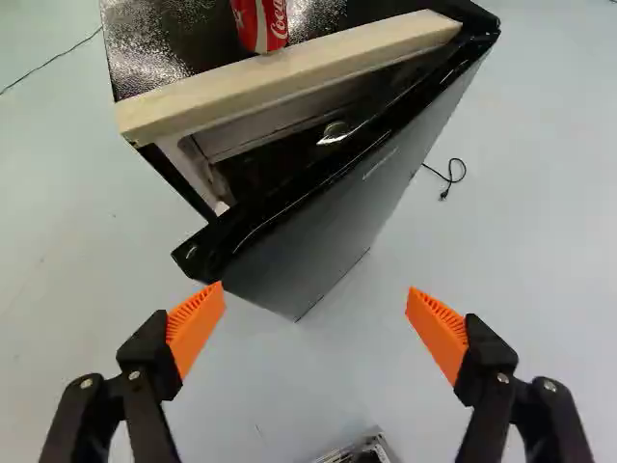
- Judging from the image, how far is the red can near x=258, y=21 from the pale wooden strip near x=300, y=72? Use cm. Use a full sentence.
- In the real scene, the red can near x=258, y=21 and the pale wooden strip near x=300, y=72 are separated by 6.5 cm, point to point.
- whats closer to the camera the pale wooden strip near x=300, y=72 or the spot at x=93, y=45
Use a full sentence.
- Between the pale wooden strip near x=300, y=72 and the spot at x=93, y=45, the one more in the foreground is the pale wooden strip near x=300, y=72.
- How far into the scene is the spot at x=229, y=237, counting from the camera? Use cm. Use a full sentence.
- The camera is separated from the spot at x=229, y=237 by 23.2 cm.
